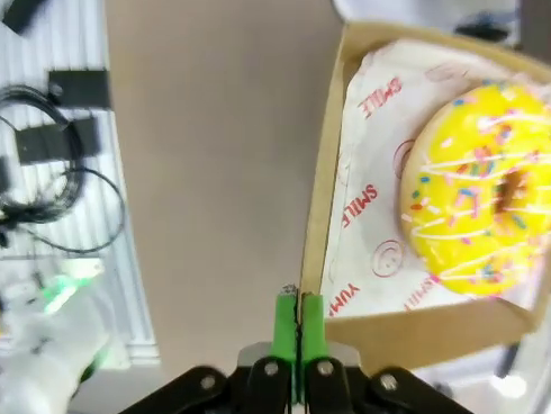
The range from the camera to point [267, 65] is 414 millimeters.
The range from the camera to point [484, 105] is 139 millimeters.
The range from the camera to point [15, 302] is 613 millimeters.
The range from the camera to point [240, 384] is 101 millimeters.
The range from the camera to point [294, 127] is 435 millimeters.
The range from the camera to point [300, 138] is 440 millimeters.
